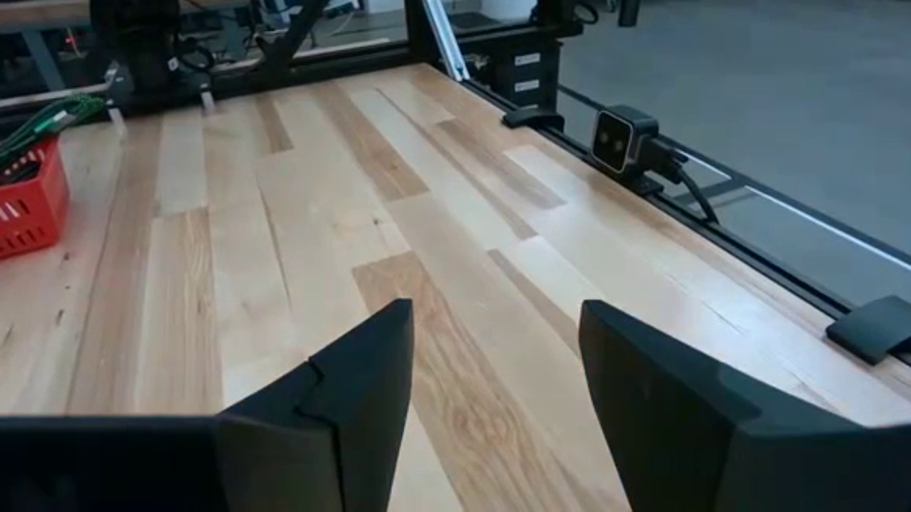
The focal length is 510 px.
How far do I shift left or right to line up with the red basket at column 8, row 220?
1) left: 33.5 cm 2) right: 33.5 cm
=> 1
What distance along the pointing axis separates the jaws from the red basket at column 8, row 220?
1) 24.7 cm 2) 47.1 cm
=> 1
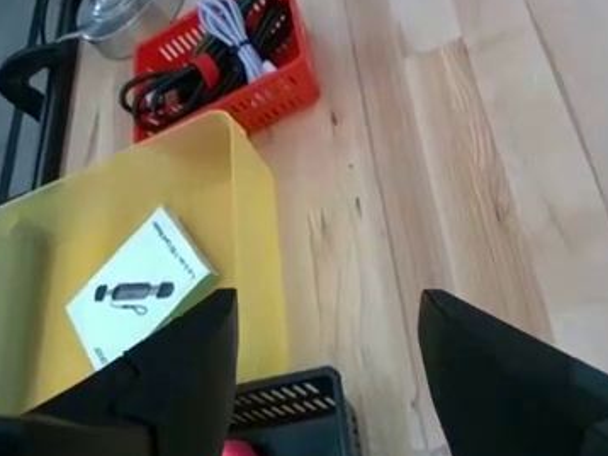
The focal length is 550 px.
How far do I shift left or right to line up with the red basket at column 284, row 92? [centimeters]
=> Left: 1.0 cm
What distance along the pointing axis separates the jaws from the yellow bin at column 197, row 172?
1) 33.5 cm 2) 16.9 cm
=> 1
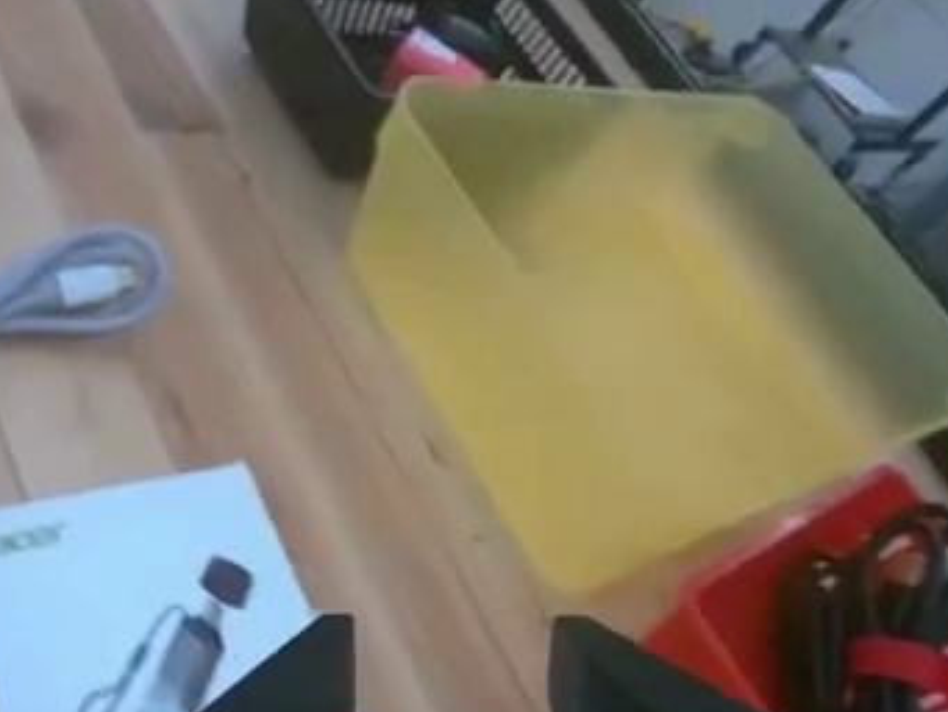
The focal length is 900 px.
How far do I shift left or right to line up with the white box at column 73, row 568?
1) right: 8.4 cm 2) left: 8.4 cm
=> 2
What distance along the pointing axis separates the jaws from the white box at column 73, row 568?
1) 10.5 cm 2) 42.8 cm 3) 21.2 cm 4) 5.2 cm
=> 1
